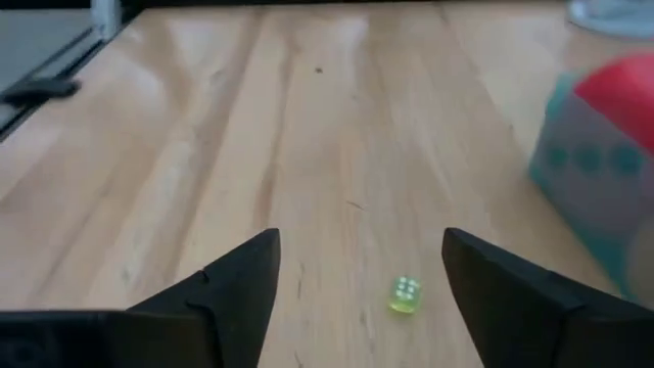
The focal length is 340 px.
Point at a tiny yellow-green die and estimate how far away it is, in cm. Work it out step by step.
Pixel: (405, 294)
Endpoints: (401, 311), (409, 277)
Apparent size = √((409 - 401)² + (311 - 277)²) = 35 px
True size ≈ 1.8 cm
Depth = focal length · true size / apparent size = 340 · 1.8 / 35 = 17.5 cm
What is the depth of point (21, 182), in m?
0.236
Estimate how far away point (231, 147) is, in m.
0.261
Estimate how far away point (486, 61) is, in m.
0.344
